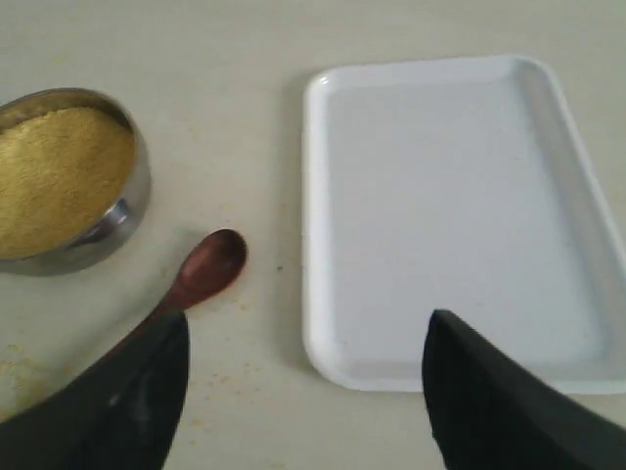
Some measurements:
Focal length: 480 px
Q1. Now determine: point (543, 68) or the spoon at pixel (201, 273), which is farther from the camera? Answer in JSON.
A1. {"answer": "point (543, 68)"}

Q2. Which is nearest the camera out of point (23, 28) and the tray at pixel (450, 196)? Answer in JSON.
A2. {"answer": "tray at pixel (450, 196)"}

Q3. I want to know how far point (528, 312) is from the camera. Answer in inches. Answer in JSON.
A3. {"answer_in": 11.5}

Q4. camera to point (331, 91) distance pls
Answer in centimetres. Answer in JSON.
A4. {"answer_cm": 40.8}

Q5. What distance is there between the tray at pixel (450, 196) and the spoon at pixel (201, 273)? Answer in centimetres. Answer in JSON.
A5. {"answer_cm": 18.2}

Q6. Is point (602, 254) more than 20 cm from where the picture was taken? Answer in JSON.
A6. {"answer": true}

